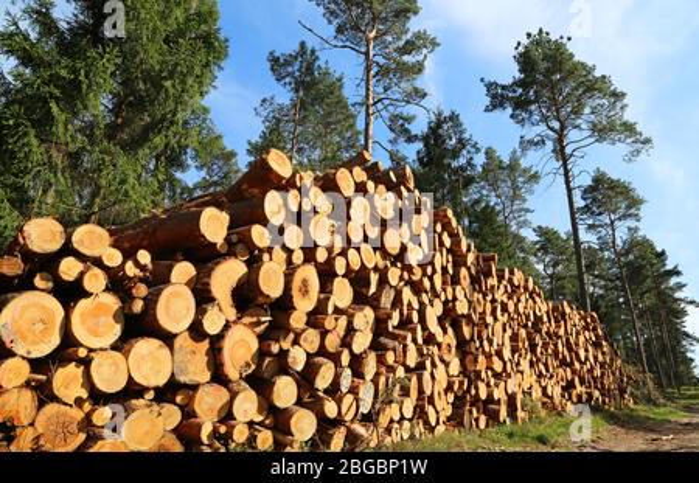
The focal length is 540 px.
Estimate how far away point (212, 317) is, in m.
4.57
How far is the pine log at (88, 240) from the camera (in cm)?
423.4
